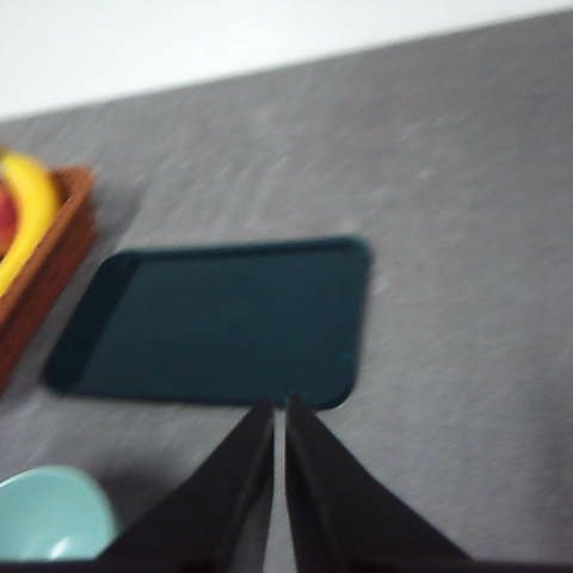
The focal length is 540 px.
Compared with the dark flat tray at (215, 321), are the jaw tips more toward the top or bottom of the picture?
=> bottom
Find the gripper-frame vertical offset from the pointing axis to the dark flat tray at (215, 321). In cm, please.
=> down by 11.5 centimeters
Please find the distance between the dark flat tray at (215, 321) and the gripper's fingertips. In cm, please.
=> 32.0 centimeters
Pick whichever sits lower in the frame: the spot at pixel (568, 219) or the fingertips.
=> the fingertips
